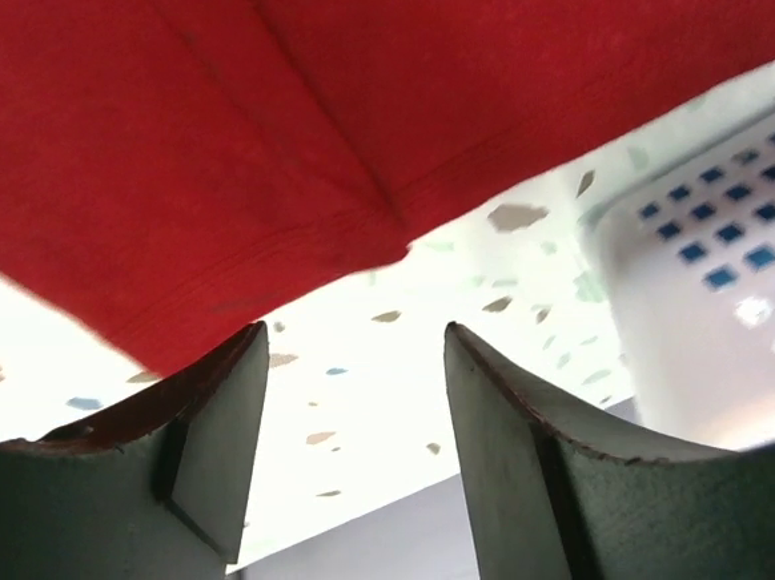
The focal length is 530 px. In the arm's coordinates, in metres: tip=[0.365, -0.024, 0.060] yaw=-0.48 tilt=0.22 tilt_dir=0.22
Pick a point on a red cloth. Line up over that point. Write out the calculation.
Red cloth: pixel (181, 133)
Where the gripper would land: (332, 229)
Gap right in the picture ~ -0.043 m
Gap up in the picture ~ 0.041 m
Picture right, in the arm's axes = (cos(yaw), sin(yaw)) = (cos(-0.48), sin(-0.48)) = (0.887, -0.462)
Picture up, in the arm's axes = (-sin(yaw), cos(yaw)) = (0.462, 0.887)
Move = gap right * picture right + gap up * picture up = -0.043 * (0.887, -0.462) + 0.041 * (0.462, 0.887) = (-0.019, 0.056) m
Goal = tip + move = (0.365, -0.024) + (-0.019, 0.056) = (0.346, 0.032) m
Length of the move = sqrt((-0.019)**2 + 0.056**2) = 0.059 m
Lined up before moving (within 0.02 m)? 0.059 >= 0.02, so no
